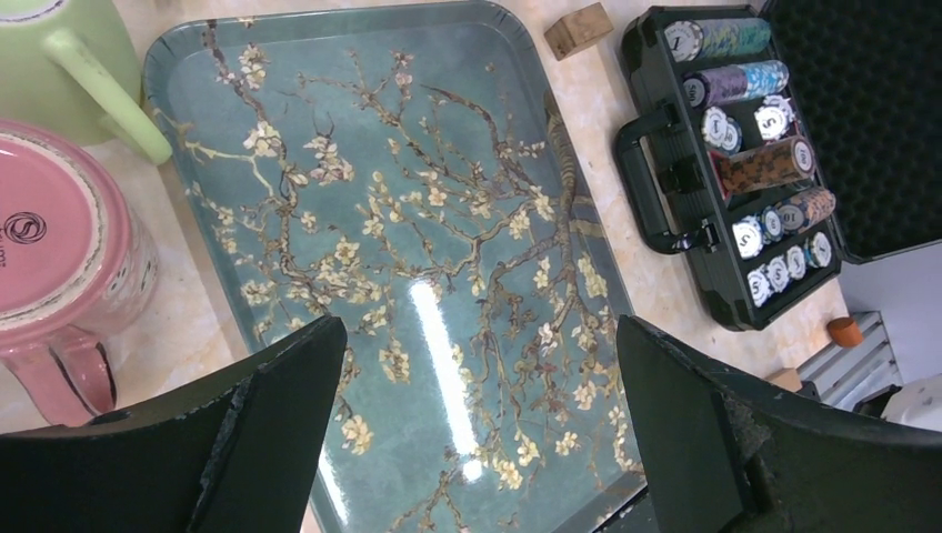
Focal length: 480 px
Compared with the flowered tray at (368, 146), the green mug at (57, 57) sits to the left in the photo.
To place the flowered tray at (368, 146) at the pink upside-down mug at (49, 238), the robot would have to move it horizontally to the left in the image.
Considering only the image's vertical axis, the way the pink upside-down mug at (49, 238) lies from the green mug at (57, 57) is down.
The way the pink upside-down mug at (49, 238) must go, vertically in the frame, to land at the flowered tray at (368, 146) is up.
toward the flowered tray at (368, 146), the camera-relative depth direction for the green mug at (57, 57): farther
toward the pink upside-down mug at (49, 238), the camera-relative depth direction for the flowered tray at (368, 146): closer
